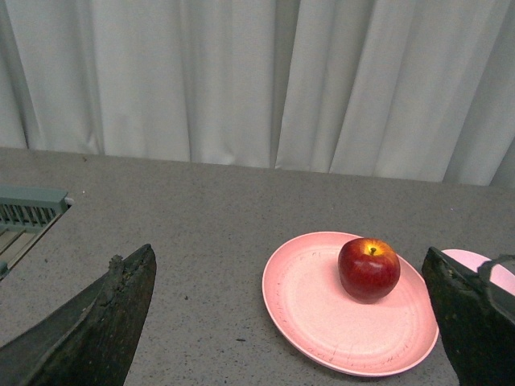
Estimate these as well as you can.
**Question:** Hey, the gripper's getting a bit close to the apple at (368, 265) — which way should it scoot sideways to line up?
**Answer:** Right

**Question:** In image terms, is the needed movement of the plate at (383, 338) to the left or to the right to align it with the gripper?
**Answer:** Left

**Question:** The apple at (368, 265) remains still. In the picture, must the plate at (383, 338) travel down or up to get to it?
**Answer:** Up

